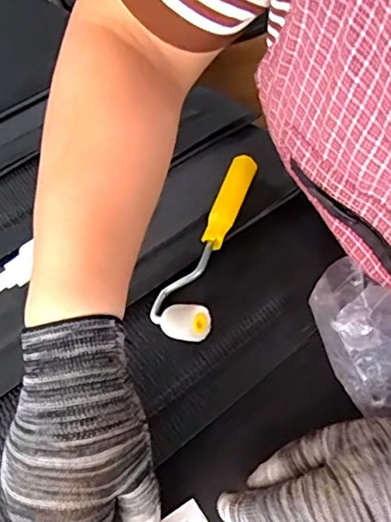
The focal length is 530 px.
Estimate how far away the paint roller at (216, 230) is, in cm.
43.8
